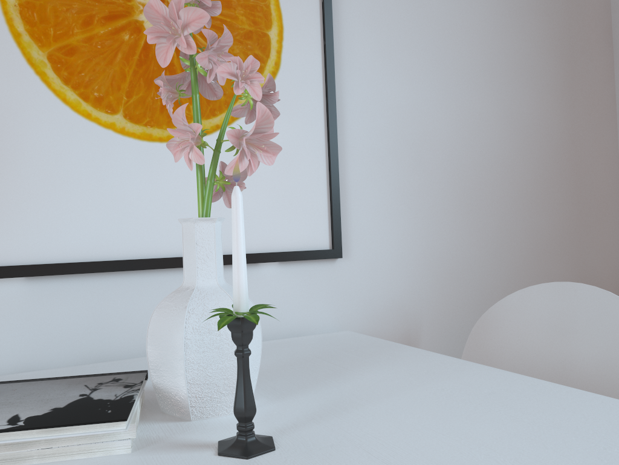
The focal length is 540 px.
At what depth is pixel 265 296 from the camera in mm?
1148

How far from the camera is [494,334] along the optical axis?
119 centimetres

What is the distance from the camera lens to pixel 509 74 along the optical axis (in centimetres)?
150

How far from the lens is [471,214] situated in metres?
1.41

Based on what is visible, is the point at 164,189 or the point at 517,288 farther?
the point at 517,288

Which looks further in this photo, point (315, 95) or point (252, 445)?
point (315, 95)

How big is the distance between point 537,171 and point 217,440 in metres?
1.30

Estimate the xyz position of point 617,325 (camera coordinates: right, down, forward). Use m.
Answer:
(0.60, 0.18, 0.99)

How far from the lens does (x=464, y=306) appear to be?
54.8 inches

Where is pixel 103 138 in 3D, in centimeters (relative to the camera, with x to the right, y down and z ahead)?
(-36, -16, 100)

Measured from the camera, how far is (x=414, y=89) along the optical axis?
4.42 ft

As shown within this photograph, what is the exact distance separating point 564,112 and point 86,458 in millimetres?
1574

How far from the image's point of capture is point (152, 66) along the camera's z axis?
105 cm

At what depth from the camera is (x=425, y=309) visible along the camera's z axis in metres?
1.34

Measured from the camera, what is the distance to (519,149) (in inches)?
59.2

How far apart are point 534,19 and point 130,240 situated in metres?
1.30

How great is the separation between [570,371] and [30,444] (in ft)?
3.12

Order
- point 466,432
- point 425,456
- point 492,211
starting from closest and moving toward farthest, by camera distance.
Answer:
1. point 425,456
2. point 466,432
3. point 492,211

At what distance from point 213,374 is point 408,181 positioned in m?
0.84

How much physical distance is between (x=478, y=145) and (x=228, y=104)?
2.32ft

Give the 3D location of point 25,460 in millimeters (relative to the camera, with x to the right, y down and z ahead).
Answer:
(-261, 227, 522)

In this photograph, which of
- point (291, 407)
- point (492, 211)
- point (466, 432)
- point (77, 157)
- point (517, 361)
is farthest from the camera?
point (492, 211)
